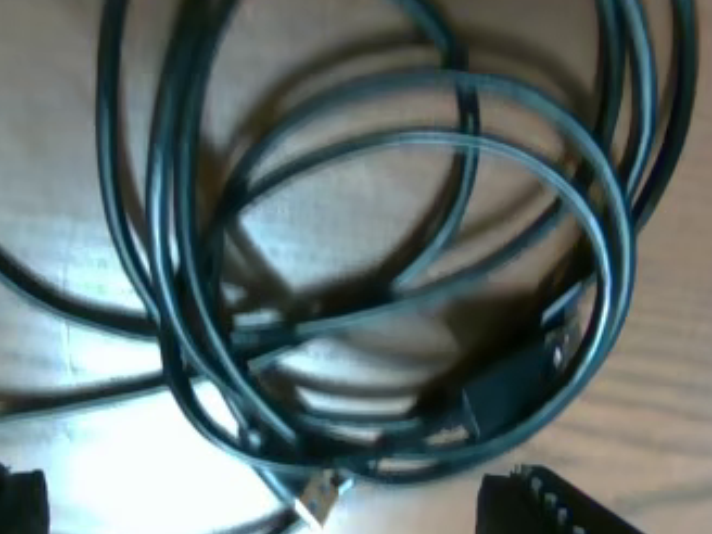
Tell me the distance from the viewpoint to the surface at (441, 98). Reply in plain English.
The z-distance from the camera to the surface at (441, 98) is 0.165 m.
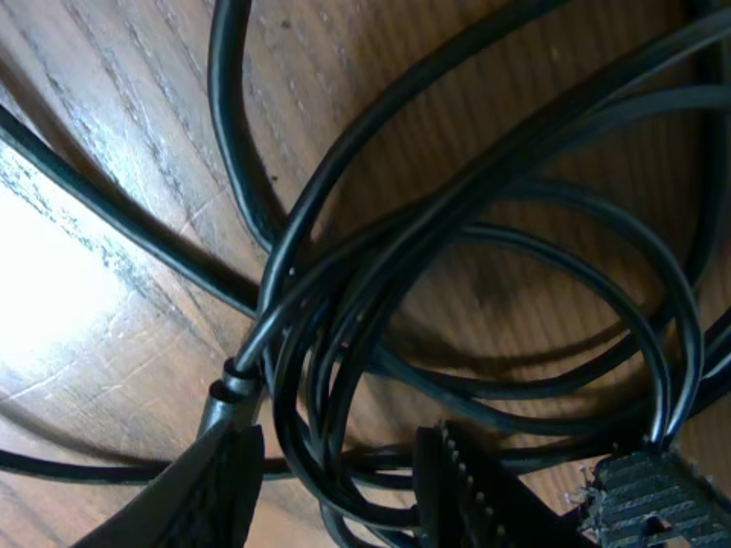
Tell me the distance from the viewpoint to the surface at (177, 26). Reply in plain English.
The z-distance from the camera to the surface at (177, 26) is 0.088 m.
